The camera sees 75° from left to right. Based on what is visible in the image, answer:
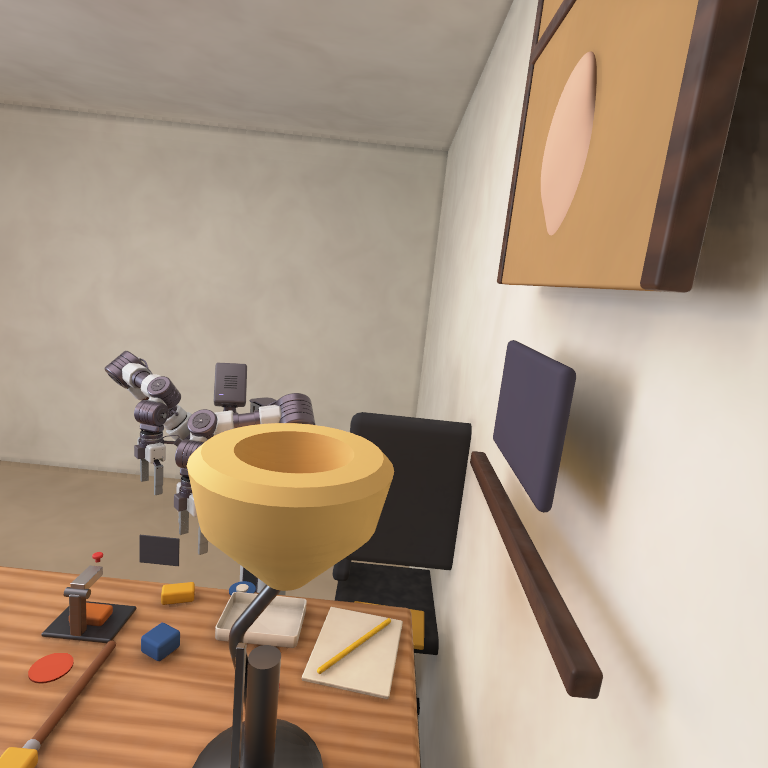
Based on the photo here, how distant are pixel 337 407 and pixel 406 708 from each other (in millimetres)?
2690

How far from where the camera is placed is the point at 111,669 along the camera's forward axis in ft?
3.920

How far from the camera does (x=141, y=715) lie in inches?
42.68

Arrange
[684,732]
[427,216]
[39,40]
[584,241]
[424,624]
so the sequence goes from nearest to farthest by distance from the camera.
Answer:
[684,732]
[584,241]
[424,624]
[39,40]
[427,216]

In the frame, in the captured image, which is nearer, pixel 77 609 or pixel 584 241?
pixel 584 241

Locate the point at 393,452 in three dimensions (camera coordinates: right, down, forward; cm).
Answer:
(2.9, 20.9, 151.1)

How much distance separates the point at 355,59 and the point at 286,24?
344mm

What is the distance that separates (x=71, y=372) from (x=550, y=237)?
13.204 ft

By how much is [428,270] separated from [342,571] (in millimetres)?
2379

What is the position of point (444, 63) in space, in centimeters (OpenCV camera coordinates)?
(25.1, -132.8, 204.8)

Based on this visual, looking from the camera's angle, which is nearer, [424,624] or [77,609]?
[77,609]

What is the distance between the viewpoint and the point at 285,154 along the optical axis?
3400 millimetres

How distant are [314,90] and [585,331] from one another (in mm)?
2372

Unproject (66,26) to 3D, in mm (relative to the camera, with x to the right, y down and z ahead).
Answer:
(-1334, -1502, 2077)

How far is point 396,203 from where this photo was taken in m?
3.454

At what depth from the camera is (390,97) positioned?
249.6cm

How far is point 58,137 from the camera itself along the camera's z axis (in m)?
3.402

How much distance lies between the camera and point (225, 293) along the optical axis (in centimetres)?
360.2

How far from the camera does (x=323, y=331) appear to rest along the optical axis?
143.60 inches

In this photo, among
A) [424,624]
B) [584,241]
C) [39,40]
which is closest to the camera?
[584,241]

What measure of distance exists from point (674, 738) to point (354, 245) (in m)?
3.378

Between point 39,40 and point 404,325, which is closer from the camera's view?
point 39,40

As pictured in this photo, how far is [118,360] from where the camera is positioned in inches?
62.85
